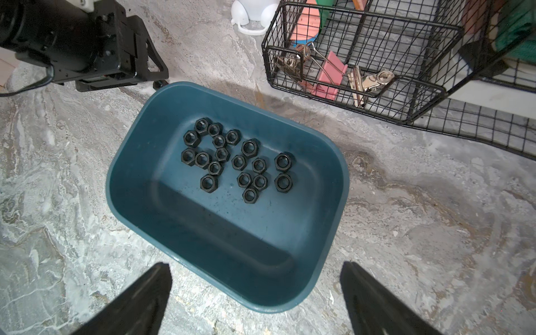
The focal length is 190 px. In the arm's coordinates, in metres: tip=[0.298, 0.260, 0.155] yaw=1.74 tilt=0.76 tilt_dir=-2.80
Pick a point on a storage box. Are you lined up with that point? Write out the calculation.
Storage box: pixel (130, 179)
Where the gripper would land if it went straight down: (277, 243)
Error right in the picture ≈ -0.181 m
Error up in the picture ≈ 0.070 m
Picture right, in the arm's axes = (cos(yaw), sin(yaw)) = (cos(1.74), sin(1.74)) = (-0.168, 0.986)
Picture up, in the arm's axes = (-sin(yaw), cos(yaw)) = (-0.986, -0.168)
Move = error right · picture right + error up · picture up = -0.181 · (-0.168, 0.986) + 0.070 · (-0.986, -0.168) = (-0.039, -0.190) m
New position = tip + move = (0.298, 0.260) + (-0.039, -0.190) = (0.259, 0.070) m
Distance to move = √((-0.039)² + (-0.190)²) = 0.194 m
Lined up (within 0.02 m)? 0.194 ≥ 0.02, so no
